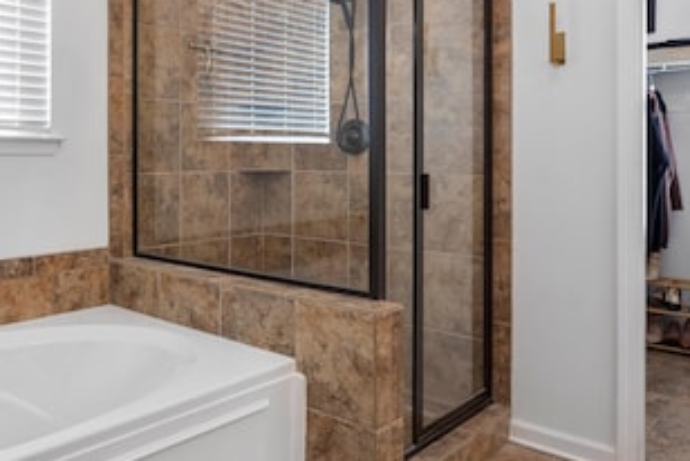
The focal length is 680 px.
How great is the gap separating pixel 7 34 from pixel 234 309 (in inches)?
54.7

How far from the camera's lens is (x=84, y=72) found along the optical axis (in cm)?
271

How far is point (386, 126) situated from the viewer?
2325mm

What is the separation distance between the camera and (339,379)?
7.35 feet

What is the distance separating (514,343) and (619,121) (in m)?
0.97

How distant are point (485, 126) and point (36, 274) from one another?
1.94 m

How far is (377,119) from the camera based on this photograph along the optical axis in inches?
90.5

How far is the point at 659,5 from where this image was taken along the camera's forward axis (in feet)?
15.2

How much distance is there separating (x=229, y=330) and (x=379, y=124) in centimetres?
92

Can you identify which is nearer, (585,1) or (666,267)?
(585,1)

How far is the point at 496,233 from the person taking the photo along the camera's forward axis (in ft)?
9.86

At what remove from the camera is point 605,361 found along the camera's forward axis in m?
2.83

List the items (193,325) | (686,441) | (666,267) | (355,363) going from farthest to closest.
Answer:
(666,267) → (686,441) → (193,325) → (355,363)

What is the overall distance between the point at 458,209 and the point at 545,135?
455 mm

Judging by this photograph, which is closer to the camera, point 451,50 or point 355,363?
point 355,363

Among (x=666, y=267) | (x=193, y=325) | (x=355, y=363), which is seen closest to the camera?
(x=355, y=363)

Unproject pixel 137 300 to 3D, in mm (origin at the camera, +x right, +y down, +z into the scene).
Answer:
(-878, 297, 2800)

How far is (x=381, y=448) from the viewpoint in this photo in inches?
86.5

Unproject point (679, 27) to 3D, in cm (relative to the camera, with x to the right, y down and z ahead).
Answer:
(204, -129, 456)

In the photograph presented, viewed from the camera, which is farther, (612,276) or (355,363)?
(612,276)

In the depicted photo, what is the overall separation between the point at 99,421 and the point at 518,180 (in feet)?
6.31

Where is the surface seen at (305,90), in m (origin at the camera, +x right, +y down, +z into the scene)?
(-0.15, -0.54, 2.55)

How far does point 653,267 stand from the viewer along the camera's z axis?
4613 mm
